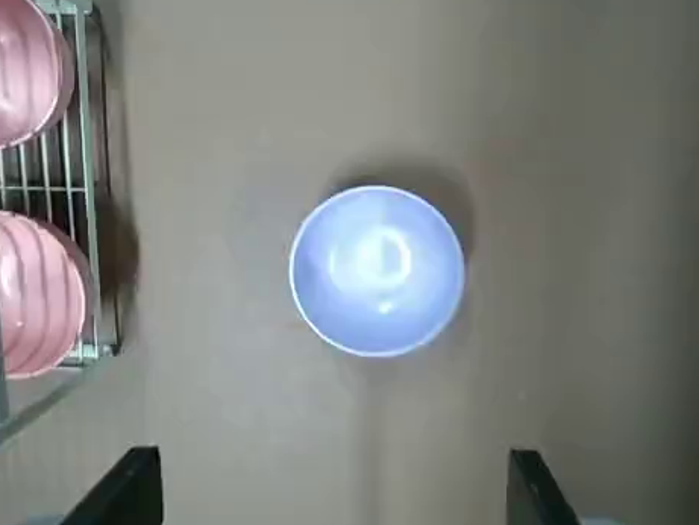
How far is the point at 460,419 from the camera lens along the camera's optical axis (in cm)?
53.6

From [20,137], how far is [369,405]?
362 mm

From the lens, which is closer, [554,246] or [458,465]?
[554,246]

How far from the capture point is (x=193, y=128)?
0.508 meters

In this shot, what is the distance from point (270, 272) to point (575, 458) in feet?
1.076

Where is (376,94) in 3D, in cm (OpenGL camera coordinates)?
(2.3, 14.0, -49.1)

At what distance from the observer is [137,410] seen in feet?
1.835

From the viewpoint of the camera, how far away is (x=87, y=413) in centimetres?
56.4

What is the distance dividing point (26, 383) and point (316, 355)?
10.66 inches

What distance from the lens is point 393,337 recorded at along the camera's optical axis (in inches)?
19.61

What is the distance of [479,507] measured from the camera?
1.803 ft

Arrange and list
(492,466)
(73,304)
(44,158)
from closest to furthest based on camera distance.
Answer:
(73,304)
(44,158)
(492,466)

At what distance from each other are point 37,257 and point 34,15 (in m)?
0.180

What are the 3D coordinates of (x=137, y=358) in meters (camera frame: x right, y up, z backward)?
(-0.196, -0.089, -0.550)

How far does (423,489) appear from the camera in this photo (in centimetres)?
55.1

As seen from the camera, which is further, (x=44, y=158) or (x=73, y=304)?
(x=44, y=158)

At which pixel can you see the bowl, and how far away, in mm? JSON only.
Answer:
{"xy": [376, 269], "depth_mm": 509}

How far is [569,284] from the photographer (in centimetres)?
50.6
